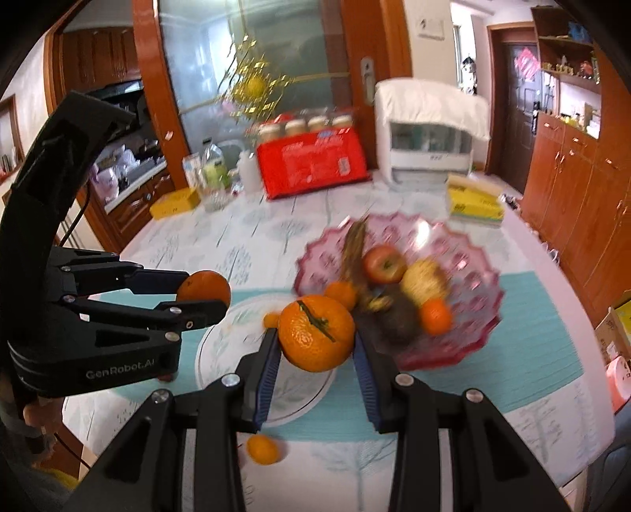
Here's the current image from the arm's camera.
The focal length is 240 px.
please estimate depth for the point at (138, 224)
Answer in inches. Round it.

53

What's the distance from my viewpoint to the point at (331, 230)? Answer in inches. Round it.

15

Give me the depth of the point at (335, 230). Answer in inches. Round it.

15

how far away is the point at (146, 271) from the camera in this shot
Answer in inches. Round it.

6

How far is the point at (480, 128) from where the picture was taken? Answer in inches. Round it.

16

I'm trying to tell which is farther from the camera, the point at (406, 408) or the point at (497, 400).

point at (497, 400)

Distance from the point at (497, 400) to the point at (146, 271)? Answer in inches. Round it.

15

